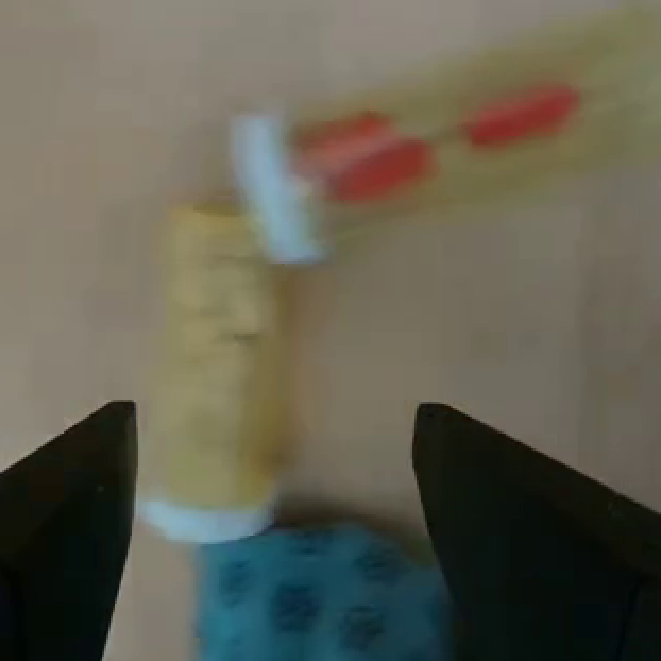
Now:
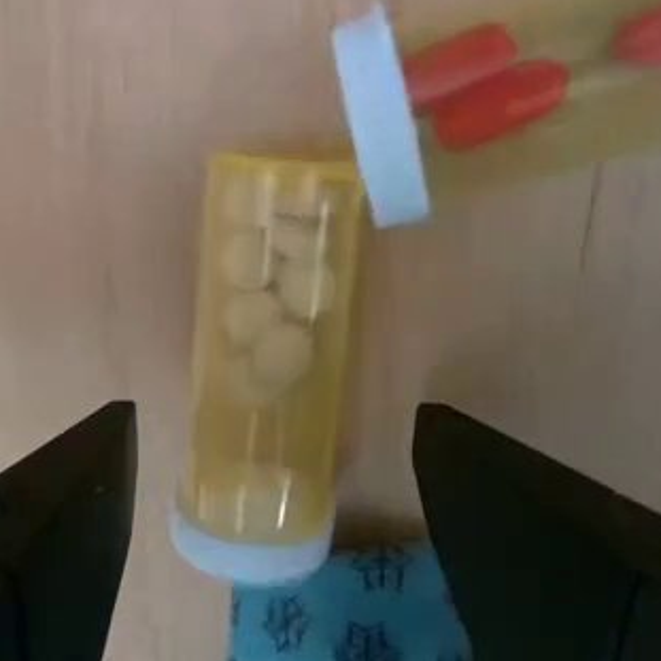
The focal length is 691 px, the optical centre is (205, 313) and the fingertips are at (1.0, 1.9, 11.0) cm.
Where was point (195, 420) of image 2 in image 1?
[161, 415]
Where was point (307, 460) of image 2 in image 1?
[244, 445]
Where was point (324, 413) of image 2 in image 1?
[257, 408]
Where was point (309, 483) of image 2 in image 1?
[245, 463]
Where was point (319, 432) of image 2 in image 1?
[254, 423]
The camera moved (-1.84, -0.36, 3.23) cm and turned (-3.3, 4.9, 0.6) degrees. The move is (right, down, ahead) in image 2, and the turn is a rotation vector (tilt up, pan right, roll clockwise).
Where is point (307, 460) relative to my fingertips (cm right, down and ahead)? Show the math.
In image 1: (244, 445)
Lens distortion: small
Corrected for the turn = (244, 445) rotated by (3.3, -4.9, -0.6) degrees = (186, 404)
Parallax in x = 186 - 307 = -121 px
Pixels from centre = 186 - 205 = -19 px
Depth = (focal length × move right - pixels from centre × move ahead) / parallax = (691 × (-1.84) - (-19) × 3.23) / (-121) = (-1271.44 - (-61.37)) / (-121) = -1210.07 / (-121) = 10.0 cm
Right of the camera = (x - centre x) × depth / focal length = (307 - 205) × 10.0 / 691 = 1.5 cm
Down from the camera = (y - centre y) × depth / focal length = (460 - 313) × 10.0 / 691 = 2.1 cm
From the fingertips = (right, down, depth) - fingertips = (1.5, 2.1, 10.0) - (1.0, 1.9, 11.0) = (0.5, 0.2, -1.0) cm
Is that point where the fingertips would close? yes
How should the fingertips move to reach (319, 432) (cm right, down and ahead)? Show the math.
In image 1: (254, 423)
Lens distortion: small
Corrected for the turn = (254, 423) rotated by (3.3, -4.9, -0.6) degrees = (196, 382)
Parallax in x = 196 - 319 = -123 px
Pixels from centre = 196 - 205 = -9 px
Depth = (focal length × move right - pixels from centre × move ahead) / parallax = (691 × (-1.84) - (-9) × 3.23) / (-123) = (-1271.44 - (-29.07)) / (-123) = -1242.37 / (-123) = 10.1 cm
Right of the camera = (x - centre x) × depth / focal length = (319 - 205) × 10.1 / 691 = 1.7 cm
Down from the camera = (y - centre y) × depth / focal length = (432 - 313) × 10.1 / 691 = 1.7 cm
From the fingertips = (right, down, depth) - fingertips = (1.7, 1.7, 10.1) - (1.0, 1.9, 11.0) = (0.7, -0.2, -0.9) cm
Is that point where the fingertips would close? yes
